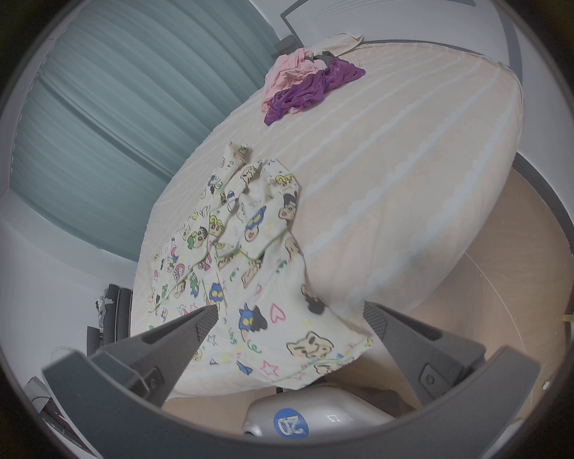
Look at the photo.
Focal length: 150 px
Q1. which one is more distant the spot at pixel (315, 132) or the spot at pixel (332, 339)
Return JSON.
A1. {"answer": "spot at pixel (315, 132)"}

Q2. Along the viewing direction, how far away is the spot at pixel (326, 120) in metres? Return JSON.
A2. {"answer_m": 0.293}

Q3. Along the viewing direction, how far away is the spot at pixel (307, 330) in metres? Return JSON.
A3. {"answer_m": 0.141}

